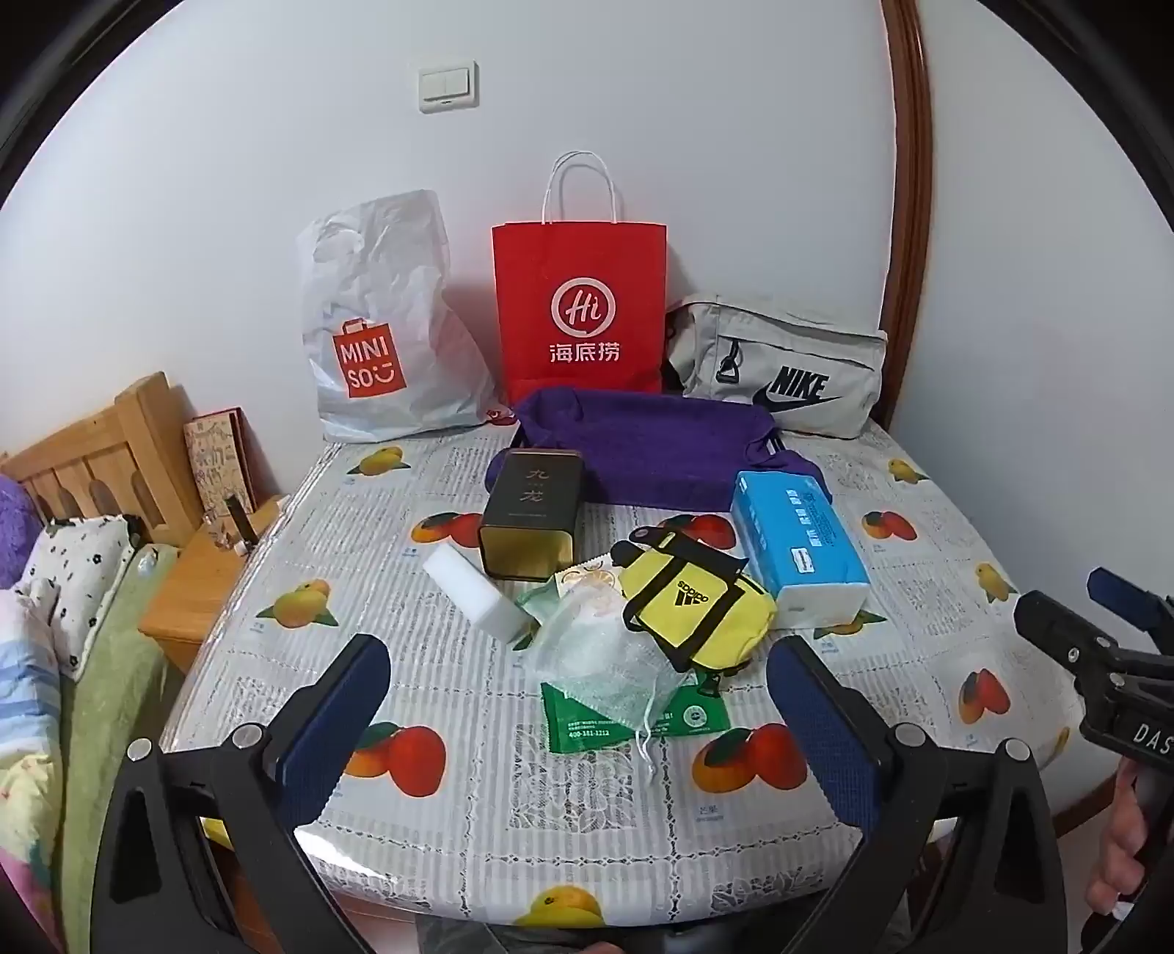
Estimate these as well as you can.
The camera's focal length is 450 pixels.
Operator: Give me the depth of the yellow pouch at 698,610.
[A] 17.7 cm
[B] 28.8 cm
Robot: B
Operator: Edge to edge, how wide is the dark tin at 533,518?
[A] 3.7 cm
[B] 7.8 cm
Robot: B
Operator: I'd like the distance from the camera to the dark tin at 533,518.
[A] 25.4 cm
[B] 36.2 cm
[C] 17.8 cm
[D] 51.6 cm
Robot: B
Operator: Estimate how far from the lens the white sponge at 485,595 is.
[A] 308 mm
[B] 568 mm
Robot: A
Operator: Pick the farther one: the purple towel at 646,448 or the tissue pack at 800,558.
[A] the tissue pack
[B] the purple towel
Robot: B
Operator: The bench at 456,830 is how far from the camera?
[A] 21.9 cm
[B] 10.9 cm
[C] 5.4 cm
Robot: A
